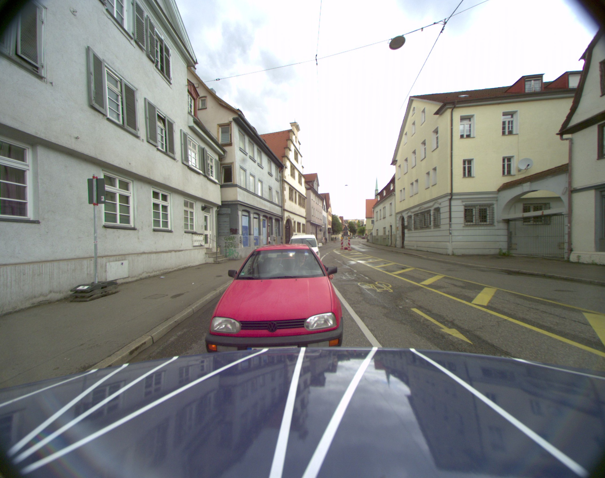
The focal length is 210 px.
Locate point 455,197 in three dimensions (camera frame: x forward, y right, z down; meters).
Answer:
(15.39, 11.04, -3.20)

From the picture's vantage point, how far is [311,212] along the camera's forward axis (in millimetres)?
37435

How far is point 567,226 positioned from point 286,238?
2161 centimetres

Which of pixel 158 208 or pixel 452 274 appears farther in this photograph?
pixel 452 274

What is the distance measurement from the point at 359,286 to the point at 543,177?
13.6 metres

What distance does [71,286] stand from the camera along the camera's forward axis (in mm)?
5175

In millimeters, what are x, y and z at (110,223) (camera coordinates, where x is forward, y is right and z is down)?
(6469, -5866, -534)

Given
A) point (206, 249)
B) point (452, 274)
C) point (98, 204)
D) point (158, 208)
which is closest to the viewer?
point (98, 204)

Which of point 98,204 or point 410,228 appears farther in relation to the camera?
point 410,228

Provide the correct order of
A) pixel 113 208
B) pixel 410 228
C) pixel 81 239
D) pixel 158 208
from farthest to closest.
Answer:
pixel 410 228 → pixel 158 208 → pixel 113 208 → pixel 81 239

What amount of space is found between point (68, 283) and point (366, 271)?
10.0 meters

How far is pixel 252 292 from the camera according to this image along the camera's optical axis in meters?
3.11

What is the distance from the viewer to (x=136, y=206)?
24.1 feet

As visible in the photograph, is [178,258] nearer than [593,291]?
No

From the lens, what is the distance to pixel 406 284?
7185 millimetres

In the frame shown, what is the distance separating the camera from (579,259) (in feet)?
33.2

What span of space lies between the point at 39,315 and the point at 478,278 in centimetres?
1304

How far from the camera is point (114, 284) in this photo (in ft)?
20.7

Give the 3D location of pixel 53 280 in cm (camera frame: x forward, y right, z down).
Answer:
(481, -566, 89)

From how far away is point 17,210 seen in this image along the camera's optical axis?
4545 mm

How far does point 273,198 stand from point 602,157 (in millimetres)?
20234

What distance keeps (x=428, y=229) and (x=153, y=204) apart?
19.9m

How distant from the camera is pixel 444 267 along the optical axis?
11231 millimetres
